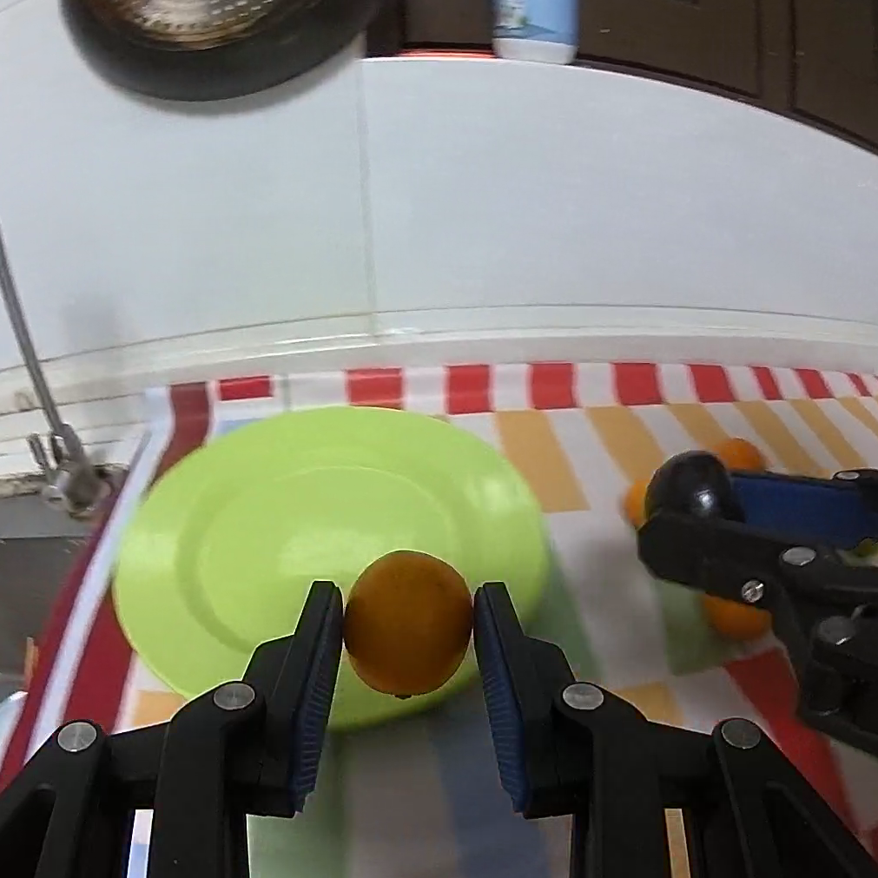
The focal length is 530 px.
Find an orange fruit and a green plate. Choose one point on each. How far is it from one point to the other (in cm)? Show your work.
Orange fruit: pixel (405, 633), depth ~ 11.2 cm
Green plate: pixel (294, 500), depth ~ 30.1 cm
Offset across the image ~ 6.6 cm
Depth offset = 30.1 - 11.2 = 18.9 cm
Total distance = sqrt(offset across the image**2 + depth offset**2) = sqrt(6.6**2 + 18.9**2) = 20.0 cm
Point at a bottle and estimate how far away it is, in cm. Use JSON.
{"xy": [541, 18], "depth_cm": 26.0}
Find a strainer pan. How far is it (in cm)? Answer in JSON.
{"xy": [169, 29], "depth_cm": 20.9}
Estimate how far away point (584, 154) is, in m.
0.316
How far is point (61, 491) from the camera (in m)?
0.292
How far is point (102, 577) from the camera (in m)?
0.259
